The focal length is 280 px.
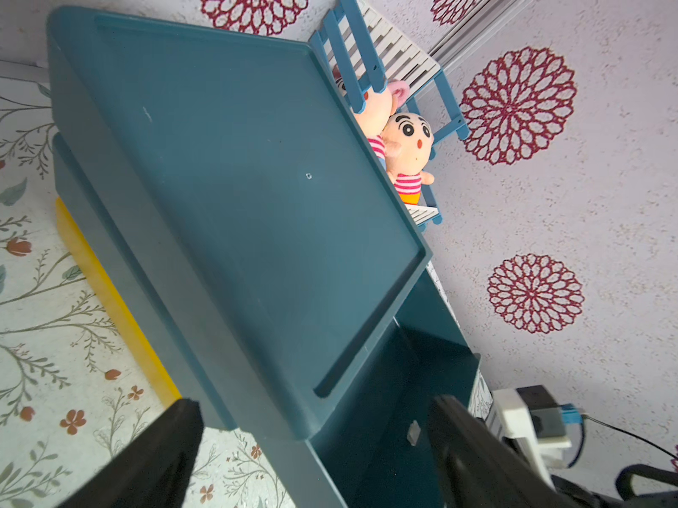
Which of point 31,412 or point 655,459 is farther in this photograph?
point 655,459

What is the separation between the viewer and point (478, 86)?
650mm

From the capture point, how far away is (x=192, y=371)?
171 mm

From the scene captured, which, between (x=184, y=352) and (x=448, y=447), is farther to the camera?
(x=184, y=352)

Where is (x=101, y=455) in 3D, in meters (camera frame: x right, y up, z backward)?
(-0.200, -0.159, -0.228)

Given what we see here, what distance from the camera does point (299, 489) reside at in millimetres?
162

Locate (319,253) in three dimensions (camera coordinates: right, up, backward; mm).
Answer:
(-13, 0, -169)

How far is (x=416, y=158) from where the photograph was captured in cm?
53.1

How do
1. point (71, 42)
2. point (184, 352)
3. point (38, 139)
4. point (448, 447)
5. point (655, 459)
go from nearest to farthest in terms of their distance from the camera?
point (448, 447) → point (71, 42) → point (184, 352) → point (38, 139) → point (655, 459)

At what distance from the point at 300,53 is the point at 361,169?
10.0cm

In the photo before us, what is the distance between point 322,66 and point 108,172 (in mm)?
180

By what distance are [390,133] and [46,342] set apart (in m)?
0.515

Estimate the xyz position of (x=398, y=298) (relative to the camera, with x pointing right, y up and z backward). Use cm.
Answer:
(3.9, -2.8, -19.8)

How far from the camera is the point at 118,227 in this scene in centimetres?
15.3

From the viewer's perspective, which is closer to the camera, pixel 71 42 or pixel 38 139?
pixel 71 42

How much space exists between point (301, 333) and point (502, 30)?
74.6 centimetres

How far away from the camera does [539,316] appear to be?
2.190 ft

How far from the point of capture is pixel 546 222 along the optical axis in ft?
2.054

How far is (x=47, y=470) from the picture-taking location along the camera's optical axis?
0.205m

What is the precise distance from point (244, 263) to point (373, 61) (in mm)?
370

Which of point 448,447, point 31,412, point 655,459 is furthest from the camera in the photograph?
point 655,459

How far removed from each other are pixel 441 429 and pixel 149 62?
190mm

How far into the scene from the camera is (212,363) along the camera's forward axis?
0.498 ft
